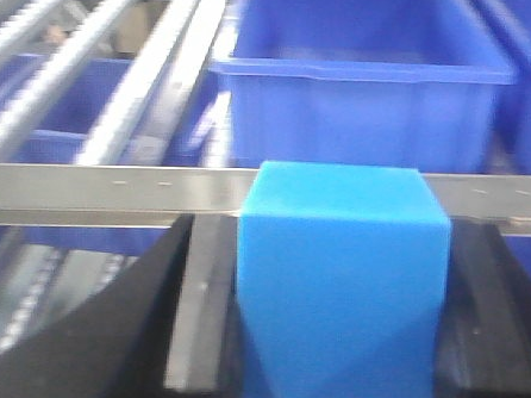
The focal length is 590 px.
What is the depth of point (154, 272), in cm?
9.4
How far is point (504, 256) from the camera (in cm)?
10.4
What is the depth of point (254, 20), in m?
0.941
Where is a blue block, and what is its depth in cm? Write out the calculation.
Location: (345, 281)
Edge pixels: (237, 282), (443, 293)
Size in pixels = sqrt((443 - 237)^2 + (293 - 282)^2) = 206 px
Real size ≈ 3.6 cm
Depth = focal length * real size / size in pixels = 590 * 3.6 / 206 = 10.3 cm
